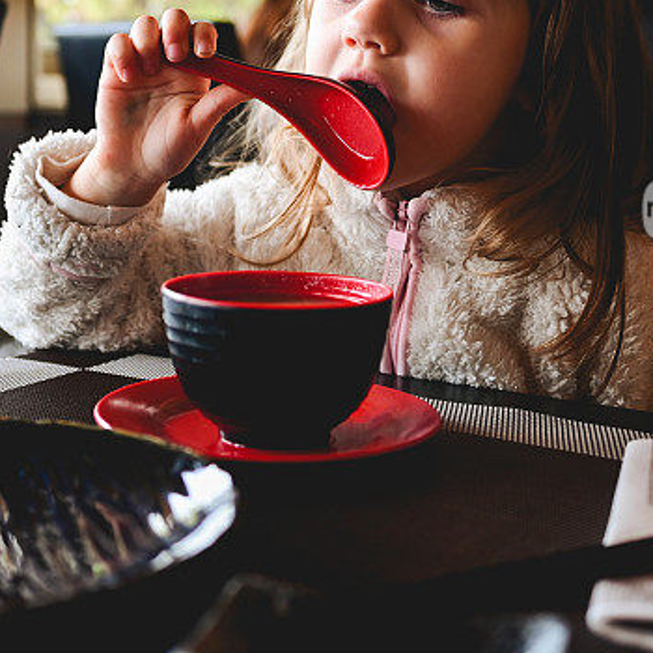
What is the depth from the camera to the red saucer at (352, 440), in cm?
58.8
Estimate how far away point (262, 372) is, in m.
0.523
